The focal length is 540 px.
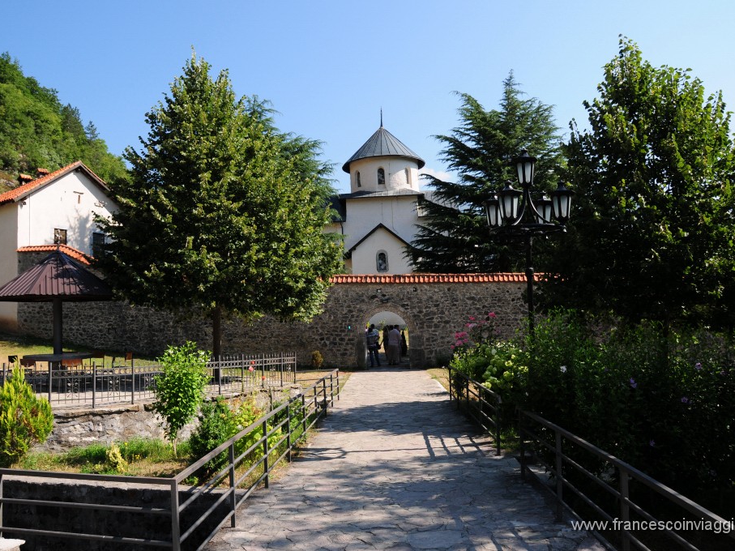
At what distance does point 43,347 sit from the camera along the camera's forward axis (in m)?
20.4

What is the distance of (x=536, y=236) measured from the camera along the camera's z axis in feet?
34.7

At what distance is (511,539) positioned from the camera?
15.5 feet

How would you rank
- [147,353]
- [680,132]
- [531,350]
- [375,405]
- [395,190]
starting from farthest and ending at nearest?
[395,190] > [147,353] > [375,405] > [680,132] > [531,350]

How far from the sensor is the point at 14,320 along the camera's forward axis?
73.4 feet

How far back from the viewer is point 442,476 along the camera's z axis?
6928 mm

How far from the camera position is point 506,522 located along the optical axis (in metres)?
5.15

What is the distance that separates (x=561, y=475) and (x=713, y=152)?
7.14 metres

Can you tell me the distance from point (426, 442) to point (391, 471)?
186cm

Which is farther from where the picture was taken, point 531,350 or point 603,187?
point 603,187

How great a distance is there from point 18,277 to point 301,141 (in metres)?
18.5

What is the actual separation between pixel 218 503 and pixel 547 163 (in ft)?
85.5

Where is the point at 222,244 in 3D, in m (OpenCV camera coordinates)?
(-3.73, -0.80, 13.91)

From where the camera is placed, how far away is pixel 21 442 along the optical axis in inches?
347

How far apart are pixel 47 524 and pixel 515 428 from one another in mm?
6983

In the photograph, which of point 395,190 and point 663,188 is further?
point 395,190

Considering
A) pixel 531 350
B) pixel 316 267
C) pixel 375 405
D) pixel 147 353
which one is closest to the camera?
pixel 531 350

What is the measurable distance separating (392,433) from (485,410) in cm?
185

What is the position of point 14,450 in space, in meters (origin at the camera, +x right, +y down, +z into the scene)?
(-5.76, 2.87, 8.79)

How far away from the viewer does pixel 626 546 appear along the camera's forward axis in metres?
3.99

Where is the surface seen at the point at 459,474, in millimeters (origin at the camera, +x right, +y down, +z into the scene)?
(1170, 2546, 6986)

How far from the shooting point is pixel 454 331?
846 inches
